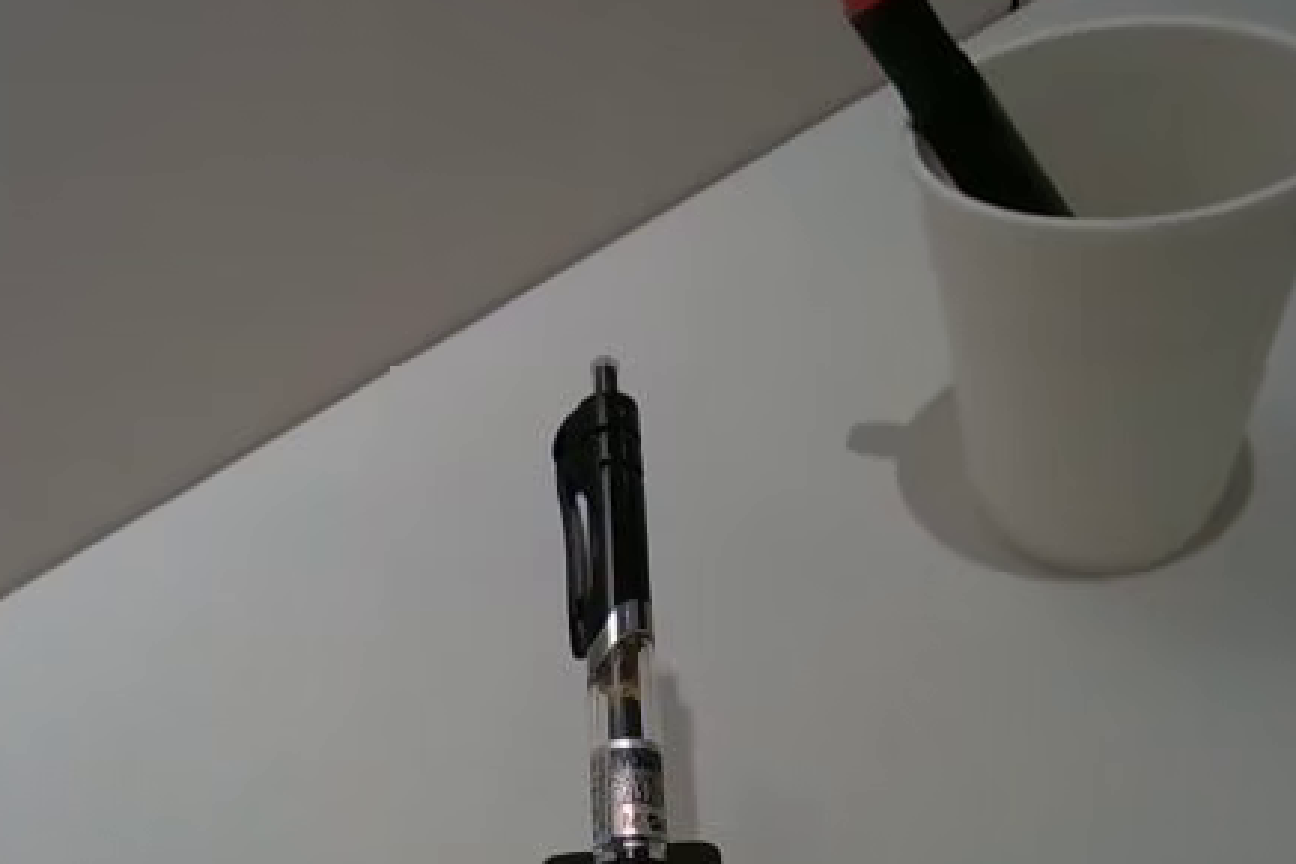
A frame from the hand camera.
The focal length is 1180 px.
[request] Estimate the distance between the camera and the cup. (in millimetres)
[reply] Approximately 240 mm
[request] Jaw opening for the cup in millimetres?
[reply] Approximately 82 mm
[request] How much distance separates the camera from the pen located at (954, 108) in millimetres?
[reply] Approximately 256 mm
